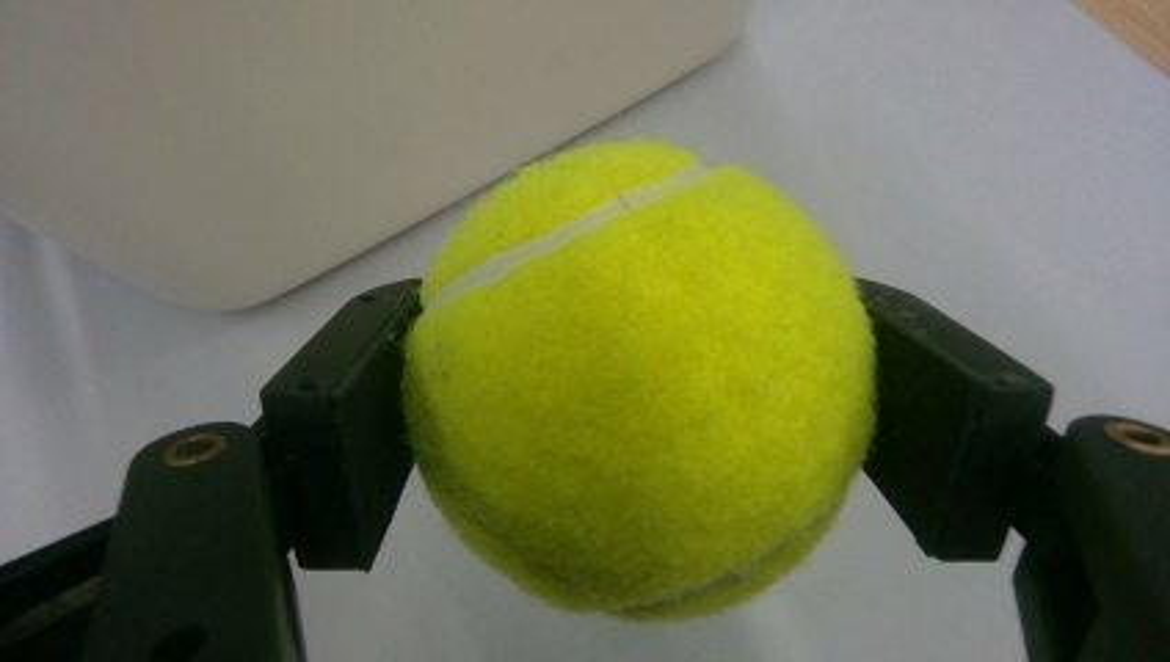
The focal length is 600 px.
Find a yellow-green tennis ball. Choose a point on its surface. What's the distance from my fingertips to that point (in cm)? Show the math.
Where the fingertips would meet: at (631, 365), depth ≈ 11.2 cm
Yellow-green tennis ball: at (638, 382), depth ≈ 6.9 cm
Forward = object depth − fingertip depth = 6.9 − 11.2 = -4.3 cm
Right of the fingertips ≈ -0.3 cm
Down from the fingertips ≈ -0.1 cm
Straight-line distance = √(forward² + right² + down²) = √((-4.3)² + (-0.3)² + (-0.1)²) = 4.3 cm
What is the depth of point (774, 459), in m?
0.070
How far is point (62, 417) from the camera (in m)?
0.197
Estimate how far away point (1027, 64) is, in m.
0.236
